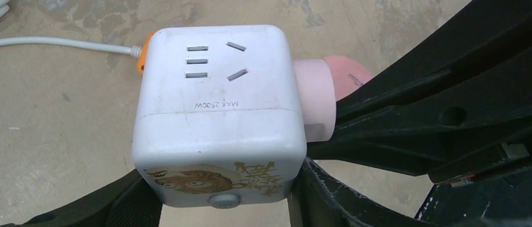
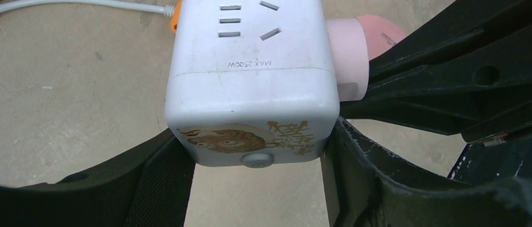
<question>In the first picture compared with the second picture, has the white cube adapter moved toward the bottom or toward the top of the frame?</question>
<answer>Toward the bottom.</answer>
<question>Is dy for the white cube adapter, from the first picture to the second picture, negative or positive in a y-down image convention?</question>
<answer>Negative.</answer>
